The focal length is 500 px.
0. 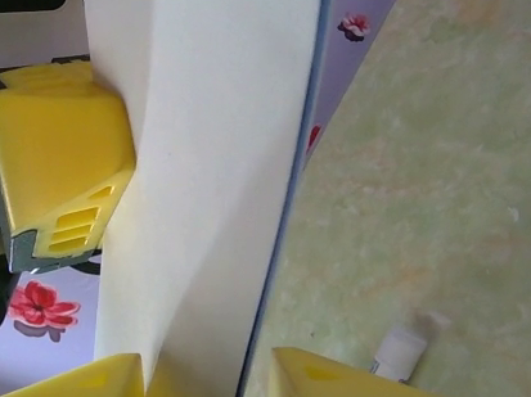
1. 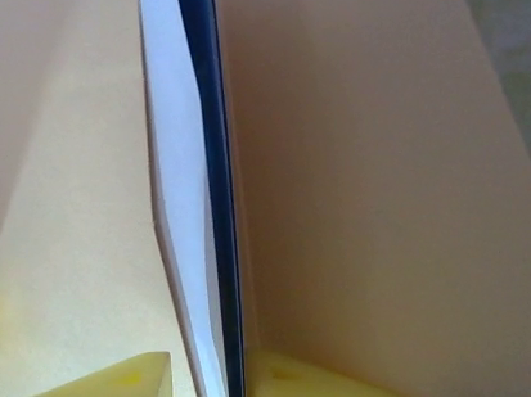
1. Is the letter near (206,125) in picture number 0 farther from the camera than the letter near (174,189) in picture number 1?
No
